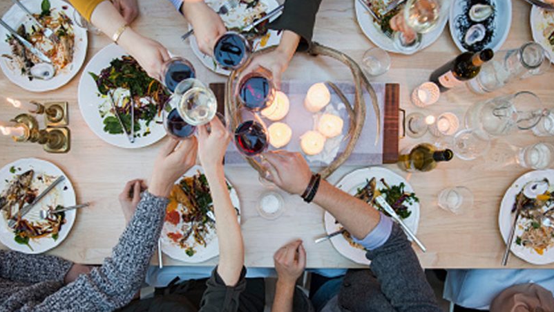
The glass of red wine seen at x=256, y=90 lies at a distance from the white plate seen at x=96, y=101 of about 0.455 m.
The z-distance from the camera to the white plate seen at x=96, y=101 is 1.186 m.
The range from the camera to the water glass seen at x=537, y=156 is 1.212 m.
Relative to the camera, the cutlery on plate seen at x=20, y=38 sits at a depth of 1.175 m.
